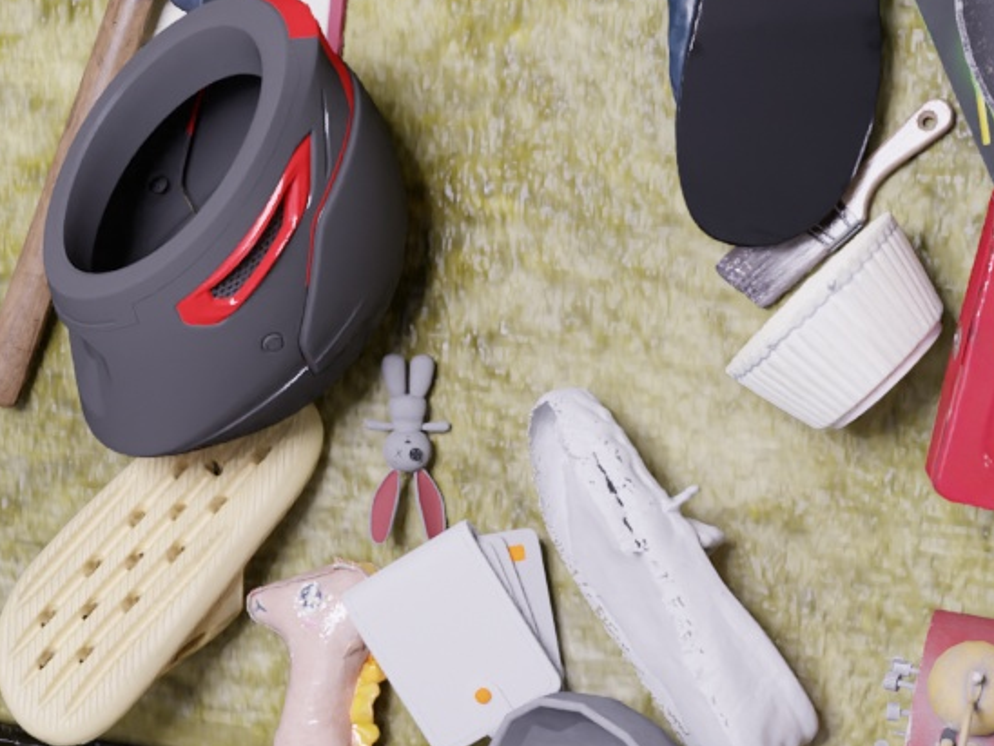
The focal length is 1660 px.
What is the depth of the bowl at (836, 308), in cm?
85.4
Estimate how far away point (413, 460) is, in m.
0.969
